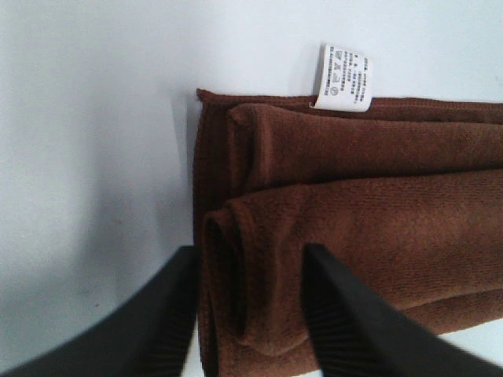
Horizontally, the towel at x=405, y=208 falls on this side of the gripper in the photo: right
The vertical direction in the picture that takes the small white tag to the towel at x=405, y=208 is down.
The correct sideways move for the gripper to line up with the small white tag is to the right.
